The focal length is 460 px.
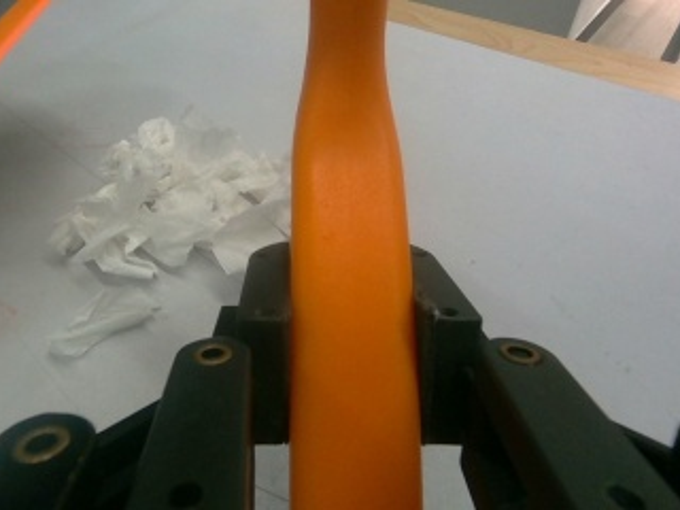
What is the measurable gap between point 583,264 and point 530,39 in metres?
0.300

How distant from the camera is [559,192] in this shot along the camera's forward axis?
10.89 inches

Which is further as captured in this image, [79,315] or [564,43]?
[564,43]

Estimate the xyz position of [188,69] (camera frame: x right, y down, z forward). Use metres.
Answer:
(-0.128, -0.156, 0.375)

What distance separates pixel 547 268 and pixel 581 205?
2.20 inches

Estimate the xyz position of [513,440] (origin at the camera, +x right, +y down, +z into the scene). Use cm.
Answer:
(2.2, 2.3, 6.0)

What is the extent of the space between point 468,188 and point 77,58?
1.174 ft

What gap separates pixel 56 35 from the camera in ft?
1.386

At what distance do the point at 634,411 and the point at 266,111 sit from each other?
276 mm

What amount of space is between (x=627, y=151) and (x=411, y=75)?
15.9cm

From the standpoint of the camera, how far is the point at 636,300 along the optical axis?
227 millimetres

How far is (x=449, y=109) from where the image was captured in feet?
1.095

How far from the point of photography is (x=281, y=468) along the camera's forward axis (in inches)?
6.90

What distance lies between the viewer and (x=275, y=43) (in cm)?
40.4

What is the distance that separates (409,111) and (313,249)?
0.888 feet

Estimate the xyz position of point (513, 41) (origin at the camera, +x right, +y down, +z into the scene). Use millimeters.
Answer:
(160, -199, 444)

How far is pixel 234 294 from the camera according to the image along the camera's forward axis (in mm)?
226

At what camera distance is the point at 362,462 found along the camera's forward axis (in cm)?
7.4

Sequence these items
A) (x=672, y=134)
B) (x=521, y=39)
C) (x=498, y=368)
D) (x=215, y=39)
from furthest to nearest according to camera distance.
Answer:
1. (x=521, y=39)
2. (x=215, y=39)
3. (x=672, y=134)
4. (x=498, y=368)

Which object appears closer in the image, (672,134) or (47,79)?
(672,134)

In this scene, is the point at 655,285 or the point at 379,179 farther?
the point at 655,285

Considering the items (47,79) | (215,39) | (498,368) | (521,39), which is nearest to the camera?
(498,368)

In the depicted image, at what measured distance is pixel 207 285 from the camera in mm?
229
